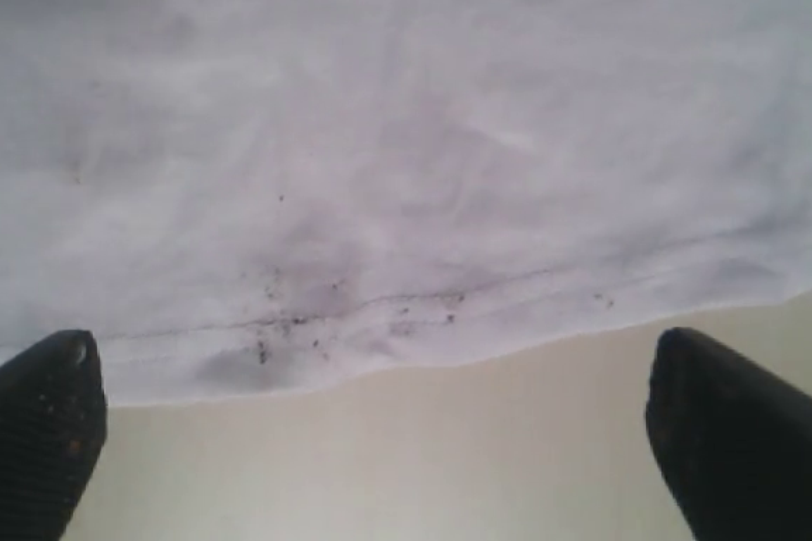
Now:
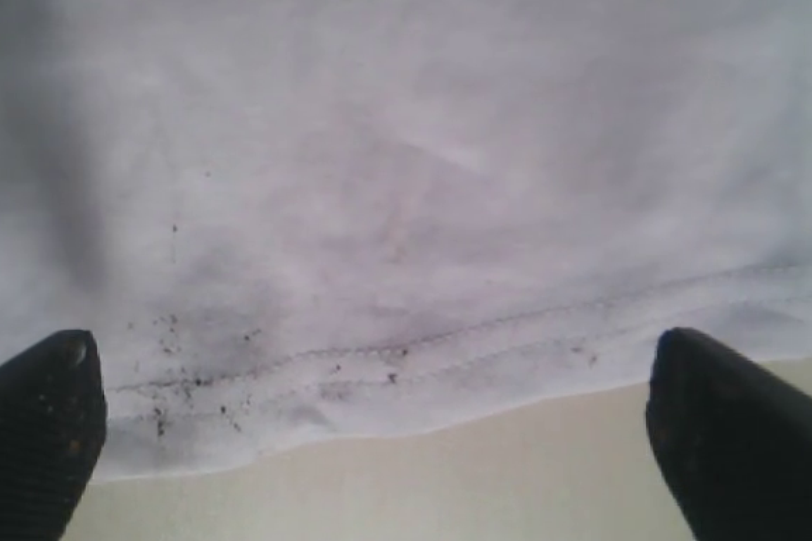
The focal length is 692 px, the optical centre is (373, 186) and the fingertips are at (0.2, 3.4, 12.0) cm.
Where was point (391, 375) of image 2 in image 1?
[450, 317]
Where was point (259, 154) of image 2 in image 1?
[351, 138]
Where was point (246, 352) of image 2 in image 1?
[334, 298]
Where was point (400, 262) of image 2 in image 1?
[460, 226]
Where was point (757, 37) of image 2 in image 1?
[758, 43]
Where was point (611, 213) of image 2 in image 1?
[629, 186]
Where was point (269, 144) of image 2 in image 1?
[359, 130]
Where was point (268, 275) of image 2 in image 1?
[353, 236]
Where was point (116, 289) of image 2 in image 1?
[232, 247]
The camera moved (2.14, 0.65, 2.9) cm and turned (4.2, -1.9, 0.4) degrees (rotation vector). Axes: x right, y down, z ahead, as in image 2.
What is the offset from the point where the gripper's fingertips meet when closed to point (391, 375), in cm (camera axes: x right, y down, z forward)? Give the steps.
In image 1: (450, 317)
Lens distortion: small
Without the rotation = (450, 317) rotated by (-4.2, 1.9, -0.4) degrees = (476, 370)
Parallax in x = 476 − 391 = 85 px
Pixels from centre = 476 − 373 = 103 px
Depth = (focal length × move right − pixels from centre × move ahead) ÷ parallax = (692 × 2.14 − 103 × 2.9) ÷ 85 = (1480.88 − 298.7) ÷ 85 = 1182.18 ÷ 85 = 13.9 cm
Right of the camera = (x − centre x) × depth ÷ focal length = (391 − 373) × 13.9 ÷ 692 = 0.4 cm
Down from the camera = (y − centre y) × depth ÷ focal length = (375 − 186) × 13.9 ÷ 692 = 3.8 cm
From the fingertips = (right, down, depth) − fingertips = (0.4, 3.8, 13.9) − (0.2, 3.4, 12.0) = (0.2, 0.4, 1.9) cm
Between the fingers? no
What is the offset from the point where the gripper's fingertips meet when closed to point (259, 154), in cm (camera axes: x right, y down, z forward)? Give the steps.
In image 1: (351, 138)
Lens distortion: small
Without the rotation = (351, 138) rotated by (-4.2, 1.9, -0.4) degrees = (374, 189)
Parallax in x = 374 − 259 = 115 px
Pixels from centre = 374 − 373 = 1 px
Depth = (focal length × move right − pixels from centre × move ahead) ÷ parallax = (692 × 2.14 − 1 × 2.9) ÷ 115 = (1480.88 − 2.9) ÷ 115 = 1477.98 ÷ 115 = 12.9 cm
Right of the camera = (x − centre x) × depth ÷ focal length = (259 − 373) × 12.9 ÷ 692 = -2.1 cm
Down from the camera = (y − centre y) × depth ÷ focal length = (154 − 186) × 12.9 ÷ 692 = -0.6 cm
From the fingertips = (right, down, depth) − fingertips = (-2.1, -0.6, 12.9) − (0.2, 3.4, 12.0) = (-2.3, -4.0, 0.9) cm
Between the fingers? no
